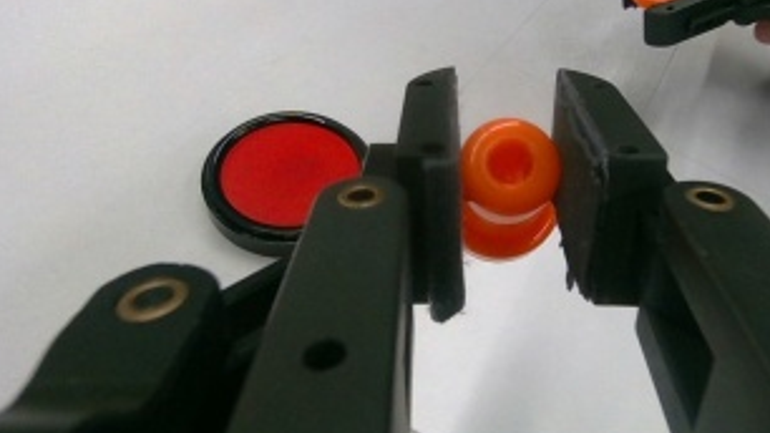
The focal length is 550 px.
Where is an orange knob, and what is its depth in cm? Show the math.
Pixel: (509, 162)
Opposite edges: (510, 119), (510, 258)
Apparent size = 258 - 119 = 139 px
Actual size: about 2.8 cm
Depth = focal length * actual size / apparent size = 550 * 2.8 / 139 = 11.1 cm
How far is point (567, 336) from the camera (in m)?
0.214
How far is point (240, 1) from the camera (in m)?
0.308
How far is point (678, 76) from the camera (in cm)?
34.7
